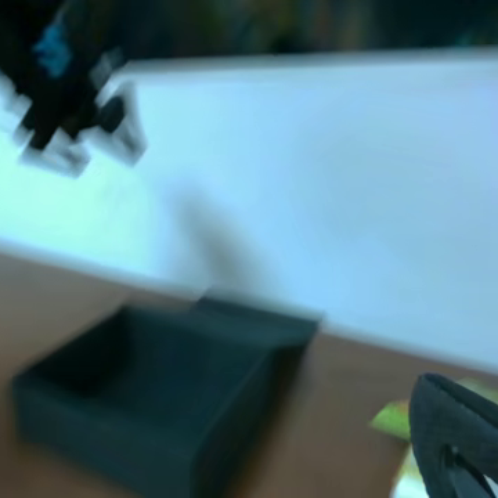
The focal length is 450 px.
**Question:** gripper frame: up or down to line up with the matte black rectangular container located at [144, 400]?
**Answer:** down

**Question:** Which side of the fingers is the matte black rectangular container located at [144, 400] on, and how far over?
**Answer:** 4.9 cm left

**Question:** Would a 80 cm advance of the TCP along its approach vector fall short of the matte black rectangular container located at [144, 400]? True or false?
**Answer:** false

